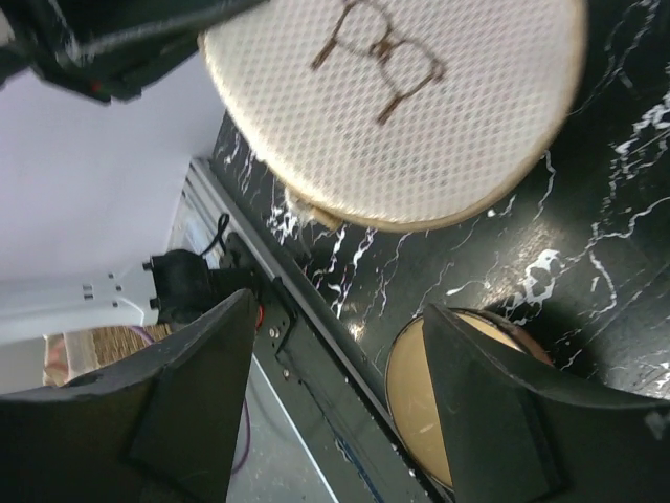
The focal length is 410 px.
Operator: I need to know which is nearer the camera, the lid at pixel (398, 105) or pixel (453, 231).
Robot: The closer one is the lid at pixel (398, 105).
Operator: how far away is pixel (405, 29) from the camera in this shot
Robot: Somewhere near 17.6 centimetres.
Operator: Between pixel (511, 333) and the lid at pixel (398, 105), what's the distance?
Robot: Looks like 16.1 centimetres.
